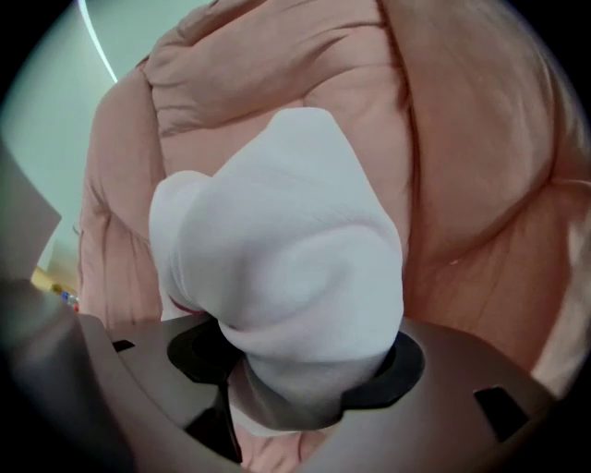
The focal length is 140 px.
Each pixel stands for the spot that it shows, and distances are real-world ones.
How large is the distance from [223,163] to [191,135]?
0.08 meters

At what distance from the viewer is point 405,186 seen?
9.5cm

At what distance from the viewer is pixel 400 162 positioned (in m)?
0.09

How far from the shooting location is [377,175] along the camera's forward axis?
10.1 cm

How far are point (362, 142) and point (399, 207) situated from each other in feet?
0.21

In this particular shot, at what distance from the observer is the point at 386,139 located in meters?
0.09

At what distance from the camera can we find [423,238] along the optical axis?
0.316ft

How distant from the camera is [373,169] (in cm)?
10.1

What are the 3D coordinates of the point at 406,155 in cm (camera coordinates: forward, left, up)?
(8.7, -9.3, 6.6)

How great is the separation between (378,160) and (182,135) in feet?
0.82

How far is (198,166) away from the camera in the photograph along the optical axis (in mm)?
157

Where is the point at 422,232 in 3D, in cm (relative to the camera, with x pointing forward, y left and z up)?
(9.7, -11.2, 0.3)

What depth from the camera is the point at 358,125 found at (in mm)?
94

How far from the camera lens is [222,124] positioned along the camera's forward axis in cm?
14.4

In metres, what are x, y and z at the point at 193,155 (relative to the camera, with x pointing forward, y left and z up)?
(0.153, 0.140, 0.112)

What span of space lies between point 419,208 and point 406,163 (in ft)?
0.13

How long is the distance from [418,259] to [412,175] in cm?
7.3
